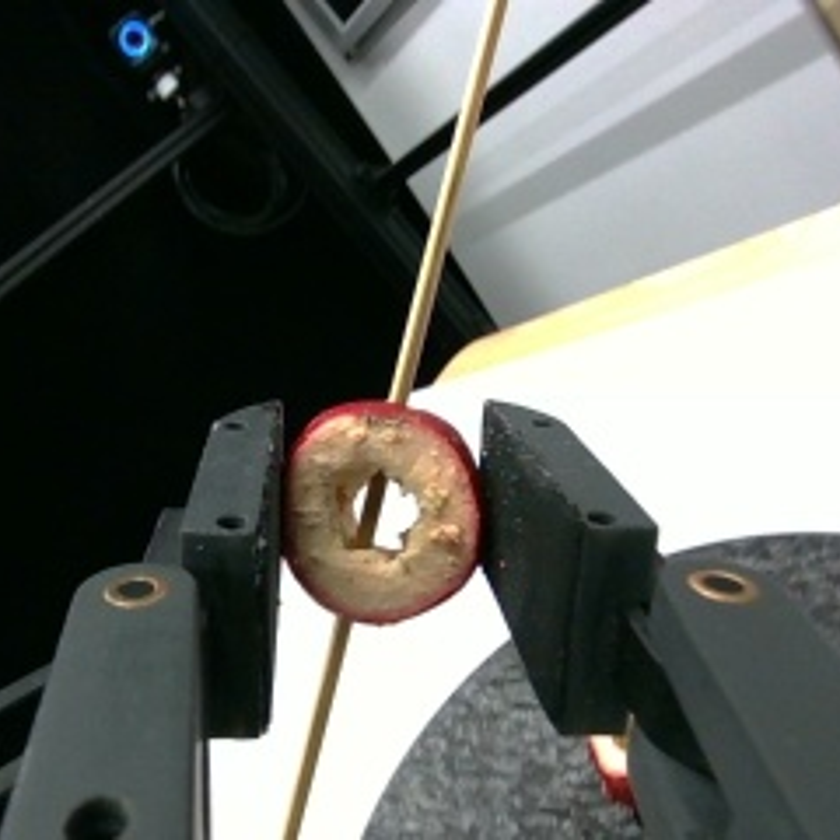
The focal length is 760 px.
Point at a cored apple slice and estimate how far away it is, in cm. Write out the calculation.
Location: (376, 586)
Endpoints: (381, 404), (381, 621)
Size in pixels = 621 - 404 = 217 px
Actual size ~ 2.6 cm
Distance from the camera = focal length * actual size / size in pixels = 760 * 2.6 / 217 = 9.1 cm
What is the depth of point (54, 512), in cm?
133.0
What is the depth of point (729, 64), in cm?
123.4
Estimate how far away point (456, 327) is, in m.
1.60
